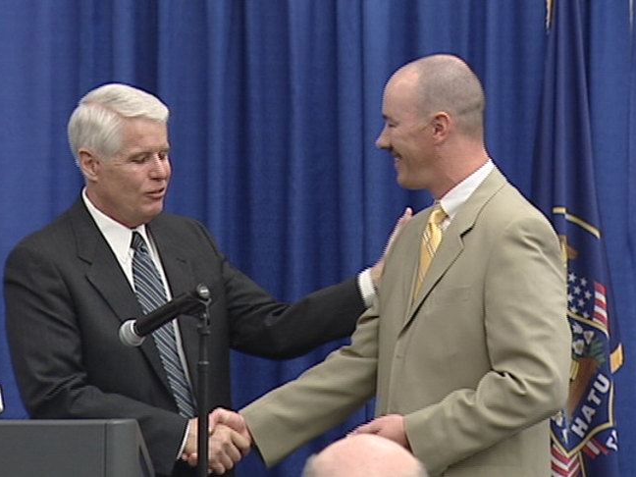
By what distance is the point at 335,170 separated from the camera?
8.77 metres

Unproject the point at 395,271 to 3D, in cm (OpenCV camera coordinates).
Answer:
(18, 8, 619)

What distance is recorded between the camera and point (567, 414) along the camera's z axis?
8.47 m

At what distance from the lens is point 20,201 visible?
28.4 feet

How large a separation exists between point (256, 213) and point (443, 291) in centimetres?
308

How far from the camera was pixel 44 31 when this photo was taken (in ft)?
28.5

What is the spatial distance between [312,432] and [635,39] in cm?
286

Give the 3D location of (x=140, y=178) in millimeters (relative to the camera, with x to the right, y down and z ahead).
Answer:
(-437, -149, 6572)

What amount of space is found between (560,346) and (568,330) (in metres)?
0.15

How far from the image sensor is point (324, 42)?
8790 mm

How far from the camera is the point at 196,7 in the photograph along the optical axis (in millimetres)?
8792

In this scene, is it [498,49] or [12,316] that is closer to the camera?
[12,316]

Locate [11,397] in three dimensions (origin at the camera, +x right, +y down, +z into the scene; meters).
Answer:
(-1.00, 0.52, 8.67)

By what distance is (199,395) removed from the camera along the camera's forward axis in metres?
5.48

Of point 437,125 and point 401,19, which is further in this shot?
point 401,19

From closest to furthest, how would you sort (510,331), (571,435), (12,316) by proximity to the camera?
(510,331) < (12,316) < (571,435)

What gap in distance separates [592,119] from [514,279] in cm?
334

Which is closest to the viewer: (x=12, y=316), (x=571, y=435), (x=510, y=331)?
(x=510, y=331)

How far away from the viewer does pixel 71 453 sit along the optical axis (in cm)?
437

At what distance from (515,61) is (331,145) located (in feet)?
2.27

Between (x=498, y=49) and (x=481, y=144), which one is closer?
(x=481, y=144)

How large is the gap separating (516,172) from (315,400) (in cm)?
246

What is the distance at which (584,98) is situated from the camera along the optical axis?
8577 mm
